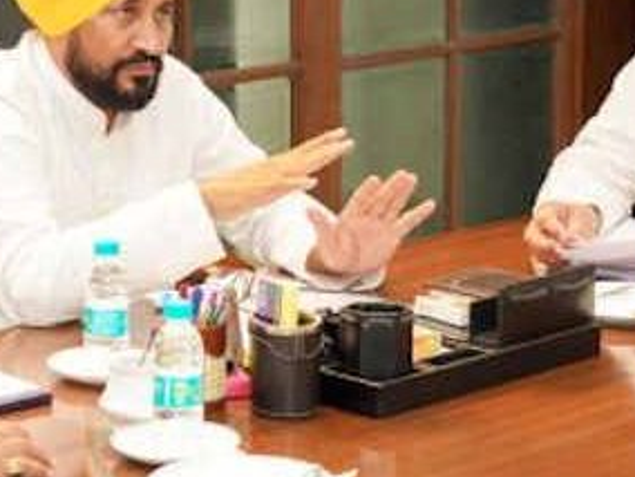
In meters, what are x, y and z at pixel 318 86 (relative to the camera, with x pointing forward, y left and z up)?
(4.94, 0.00, 0.33)

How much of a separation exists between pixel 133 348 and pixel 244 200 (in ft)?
1.38

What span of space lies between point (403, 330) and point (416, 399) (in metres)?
0.08

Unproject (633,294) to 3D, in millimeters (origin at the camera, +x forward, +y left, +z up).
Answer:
(2919, -397, -70)

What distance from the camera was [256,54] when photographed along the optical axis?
4857 mm

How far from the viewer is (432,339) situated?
2557 millimetres

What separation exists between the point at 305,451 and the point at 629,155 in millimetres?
1497

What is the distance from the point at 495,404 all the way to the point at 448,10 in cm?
291

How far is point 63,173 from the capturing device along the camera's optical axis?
313 cm

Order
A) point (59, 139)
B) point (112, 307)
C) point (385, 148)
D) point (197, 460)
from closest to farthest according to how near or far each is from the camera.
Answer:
point (197, 460) → point (112, 307) → point (59, 139) → point (385, 148)

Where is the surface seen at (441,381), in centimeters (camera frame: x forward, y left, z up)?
(246, -13, -15)

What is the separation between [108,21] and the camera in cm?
309

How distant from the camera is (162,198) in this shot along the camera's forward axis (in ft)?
9.50

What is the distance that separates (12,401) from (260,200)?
625 millimetres

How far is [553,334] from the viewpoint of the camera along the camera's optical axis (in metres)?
2.61

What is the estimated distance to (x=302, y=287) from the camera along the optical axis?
2917 mm

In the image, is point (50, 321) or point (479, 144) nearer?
point (50, 321)

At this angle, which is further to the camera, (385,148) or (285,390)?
(385,148)

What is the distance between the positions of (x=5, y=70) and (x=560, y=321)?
0.91 m

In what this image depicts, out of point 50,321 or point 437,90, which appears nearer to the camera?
point 50,321

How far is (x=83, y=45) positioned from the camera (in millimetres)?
3103

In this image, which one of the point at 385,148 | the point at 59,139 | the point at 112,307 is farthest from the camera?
the point at 385,148

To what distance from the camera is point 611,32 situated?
5.57m
